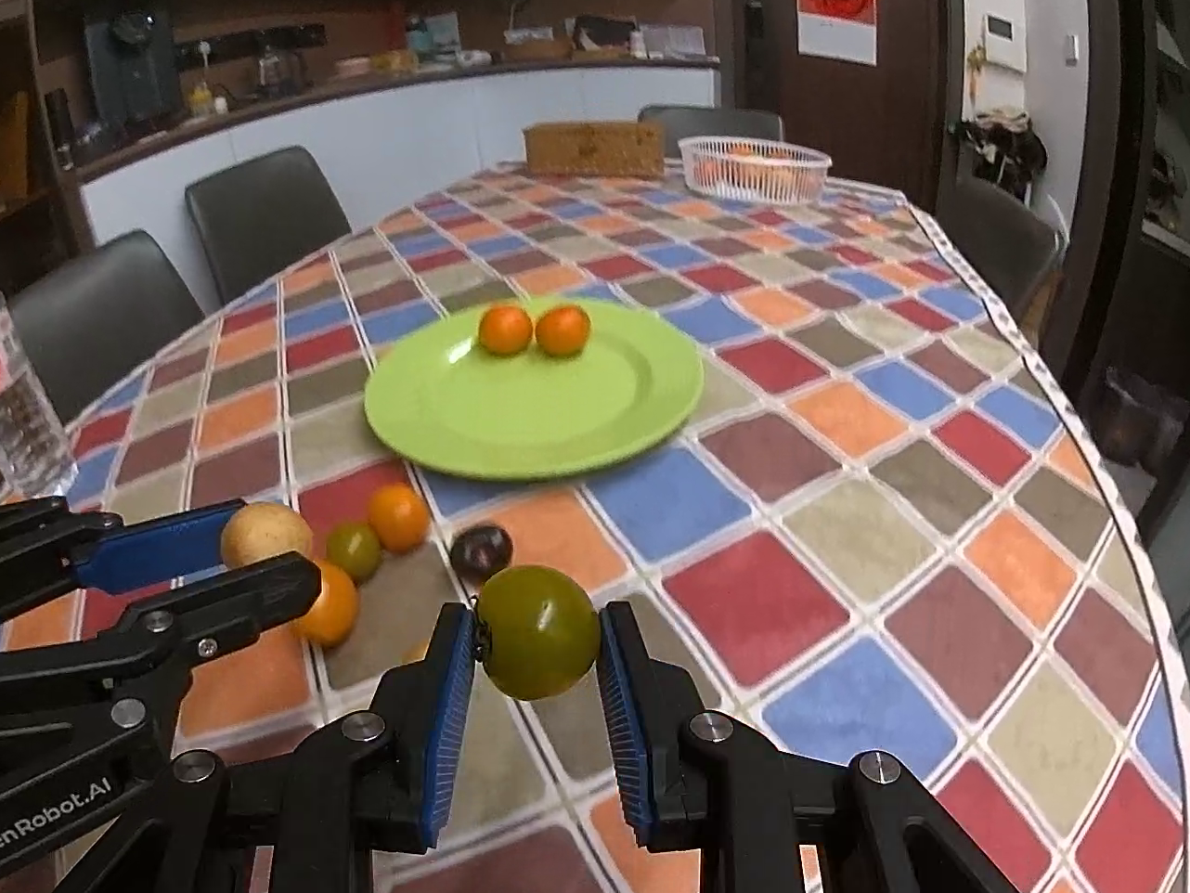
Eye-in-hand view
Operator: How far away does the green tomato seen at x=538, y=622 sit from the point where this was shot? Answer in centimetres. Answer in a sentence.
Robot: From where the picture was taken, the green tomato seen at x=538, y=622 is about 10.9 cm away.
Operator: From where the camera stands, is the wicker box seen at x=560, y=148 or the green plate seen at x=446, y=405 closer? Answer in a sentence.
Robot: The wicker box seen at x=560, y=148 and the green plate seen at x=446, y=405 differ in depth, and the closer of them is the green plate.
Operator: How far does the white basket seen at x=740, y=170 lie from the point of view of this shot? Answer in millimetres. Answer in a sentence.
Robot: The distance from the camera to the white basket seen at x=740, y=170 is 768 mm.
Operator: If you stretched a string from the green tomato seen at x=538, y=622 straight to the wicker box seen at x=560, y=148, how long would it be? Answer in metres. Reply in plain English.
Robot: Straight-line distance, the green tomato seen at x=538, y=622 to the wicker box seen at x=560, y=148: 1.033 m.
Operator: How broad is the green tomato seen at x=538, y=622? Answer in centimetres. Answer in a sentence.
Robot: From the image, the width of the green tomato seen at x=538, y=622 is estimated at 2.3 cm.
